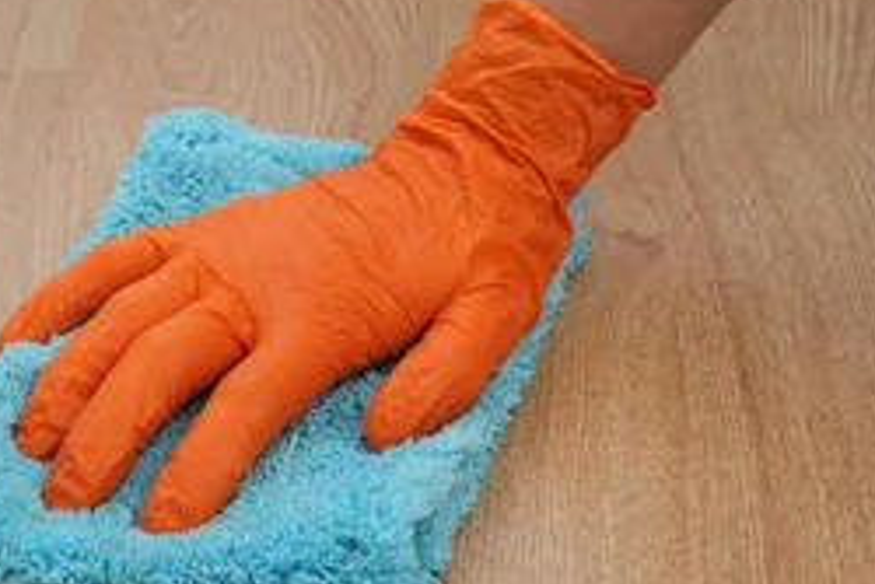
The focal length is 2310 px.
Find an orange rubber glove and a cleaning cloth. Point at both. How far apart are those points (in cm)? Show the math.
Orange rubber glove: pixel (330, 278), depth ≈ 64.3 cm
Cleaning cloth: pixel (288, 508), depth ≈ 60.1 cm
Gap in the image plane ≈ 6.2 cm
Depth gap = 64.3 - 60.1 = 4.2 cm
Total distance = √(gap in the image plane² + depth gap²) = √(6.2² + 4.2²) = 7.5 cm
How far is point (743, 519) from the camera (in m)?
0.62
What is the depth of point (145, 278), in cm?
64.7
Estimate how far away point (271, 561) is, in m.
0.58
